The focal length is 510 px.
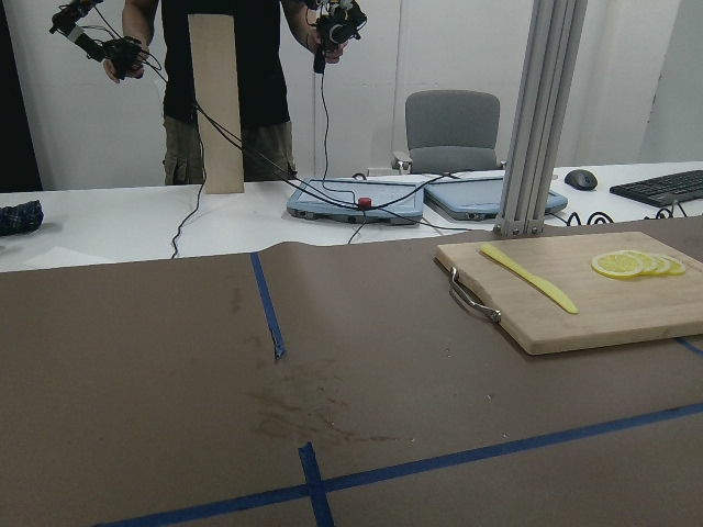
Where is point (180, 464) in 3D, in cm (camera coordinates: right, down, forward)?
(-12.1, 14.0, 35.9)

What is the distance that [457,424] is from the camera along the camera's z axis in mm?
404

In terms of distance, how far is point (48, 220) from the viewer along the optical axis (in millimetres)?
1054

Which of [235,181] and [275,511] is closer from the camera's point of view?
[275,511]

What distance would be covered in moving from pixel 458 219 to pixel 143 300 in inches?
29.33

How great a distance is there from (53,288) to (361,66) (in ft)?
7.24

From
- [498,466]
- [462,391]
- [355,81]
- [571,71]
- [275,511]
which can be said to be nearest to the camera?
[275,511]

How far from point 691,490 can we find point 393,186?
96.3 centimetres

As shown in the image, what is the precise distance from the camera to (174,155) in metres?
1.50

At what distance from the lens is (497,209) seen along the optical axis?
111.9 centimetres

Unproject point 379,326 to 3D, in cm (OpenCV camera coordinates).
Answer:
(2.8, 6.3, 53.1)

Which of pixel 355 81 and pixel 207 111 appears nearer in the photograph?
pixel 207 111

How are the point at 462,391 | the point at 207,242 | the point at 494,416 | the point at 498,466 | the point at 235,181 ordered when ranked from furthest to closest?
the point at 235,181
the point at 207,242
the point at 462,391
the point at 494,416
the point at 498,466

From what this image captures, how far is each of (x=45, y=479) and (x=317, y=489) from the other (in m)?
0.18

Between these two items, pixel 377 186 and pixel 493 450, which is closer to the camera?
pixel 493 450

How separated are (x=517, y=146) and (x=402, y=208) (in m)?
0.42

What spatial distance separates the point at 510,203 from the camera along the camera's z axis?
29.06 inches

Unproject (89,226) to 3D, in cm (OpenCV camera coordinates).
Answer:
(-53.0, -8.0, 103.0)

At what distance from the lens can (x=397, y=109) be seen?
2.64 metres

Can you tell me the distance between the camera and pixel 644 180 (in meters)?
1.46

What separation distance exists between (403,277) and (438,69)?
7.474 ft

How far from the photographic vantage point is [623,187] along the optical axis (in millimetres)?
1349

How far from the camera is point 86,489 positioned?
1.107ft
